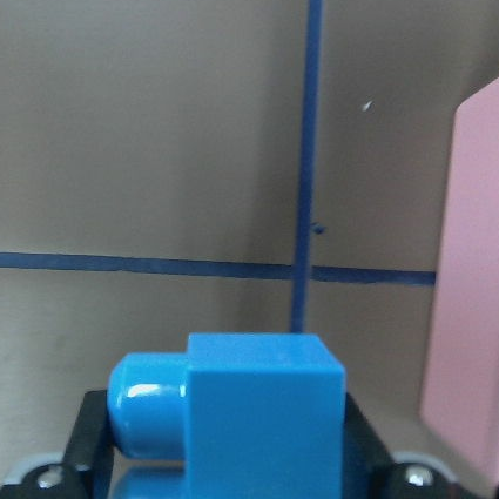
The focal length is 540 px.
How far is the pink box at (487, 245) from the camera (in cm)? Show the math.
Physical span ≈ 22.5 cm
Opposite edges: (487, 86), (487, 476)
Span in the image = 476 − 86 = 390 px
Distance = focal length × physical span ÷ span in the image = 540 × 22.5 ÷ 390 = 31.2 cm
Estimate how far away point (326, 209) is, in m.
0.37
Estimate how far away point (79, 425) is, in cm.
13.3
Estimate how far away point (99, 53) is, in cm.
36.8
